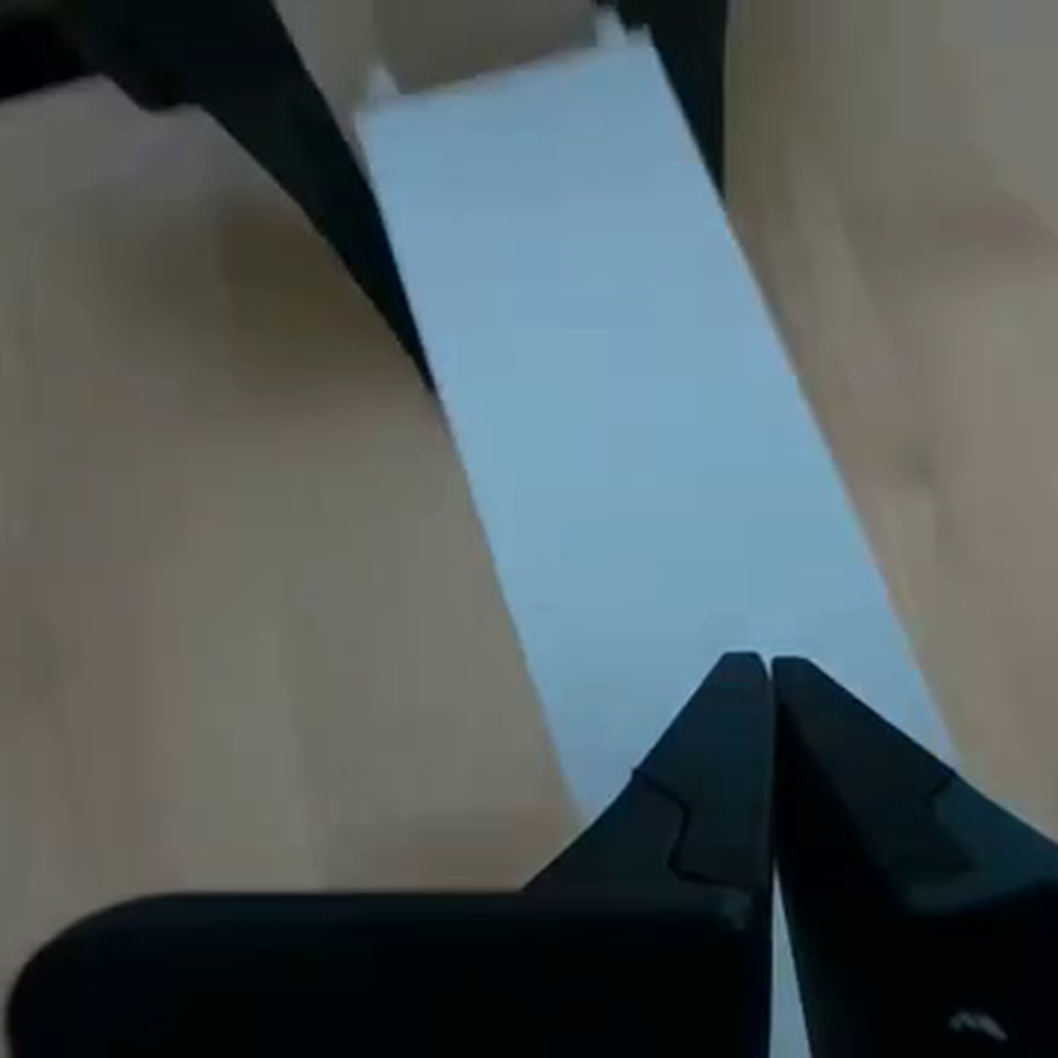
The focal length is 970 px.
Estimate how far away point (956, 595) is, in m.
0.191
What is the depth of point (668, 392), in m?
0.155
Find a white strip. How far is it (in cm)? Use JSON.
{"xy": [659, 495], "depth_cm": 15.1}
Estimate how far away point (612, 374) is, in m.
0.156
